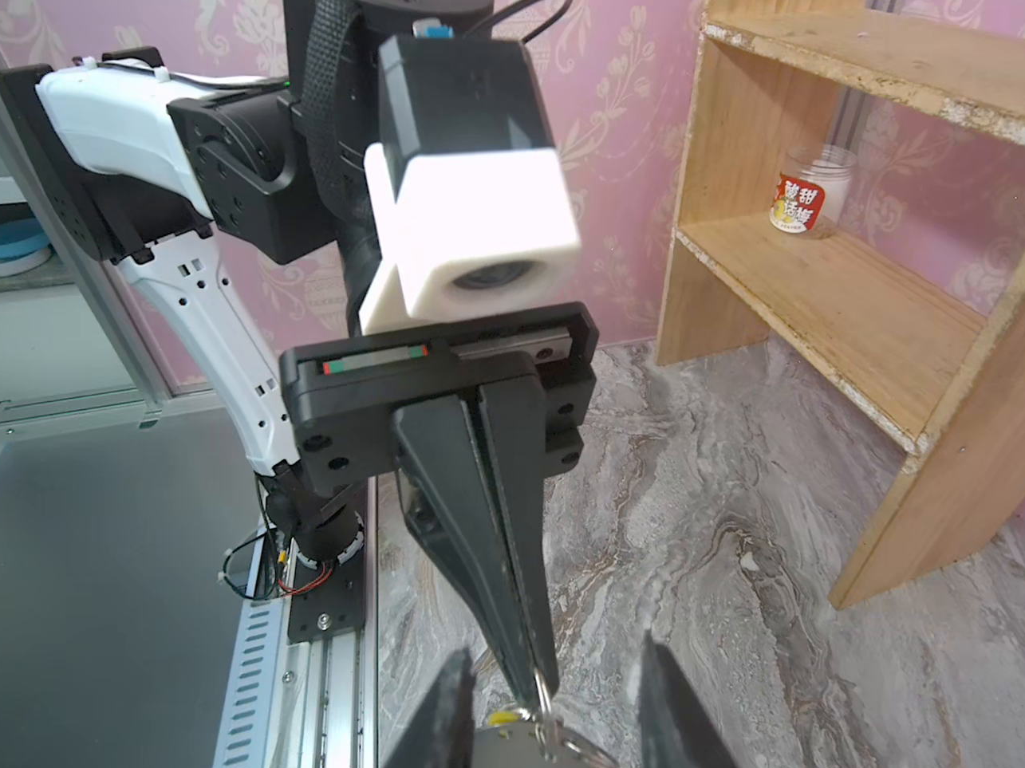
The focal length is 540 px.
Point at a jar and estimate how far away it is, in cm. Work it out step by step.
Location: (814, 171)
Opposite edges: (779, 181), (847, 198)
Apparent size = √((847 - 779)² + (198 - 181)²) = 70 px
Actual size ≈ 8.3 cm
Depth = focal length · actual size / apparent size = 540 · 8.3 / 70 = 64.0 cm
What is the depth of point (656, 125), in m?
0.742
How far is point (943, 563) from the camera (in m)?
0.568
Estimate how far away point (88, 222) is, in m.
0.366
